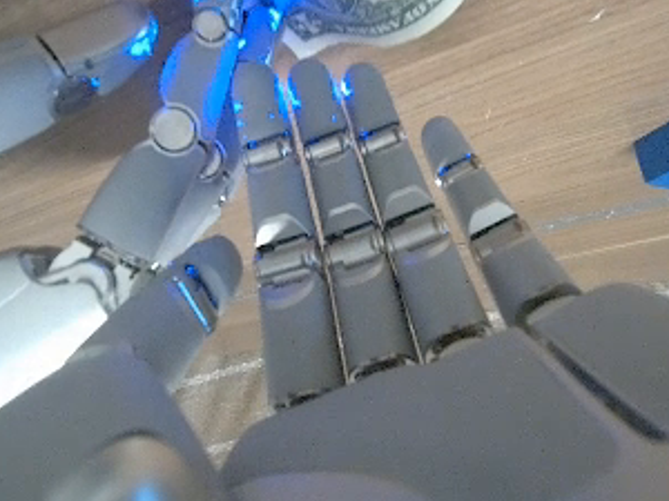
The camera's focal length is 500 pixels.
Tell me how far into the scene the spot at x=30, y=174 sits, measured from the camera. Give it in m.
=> 0.276 m
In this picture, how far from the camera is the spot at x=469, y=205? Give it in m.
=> 0.122 m
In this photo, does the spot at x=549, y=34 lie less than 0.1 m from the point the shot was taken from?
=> no
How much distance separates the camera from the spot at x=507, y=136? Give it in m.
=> 0.270 m
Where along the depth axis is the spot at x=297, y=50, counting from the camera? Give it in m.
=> 0.199 m
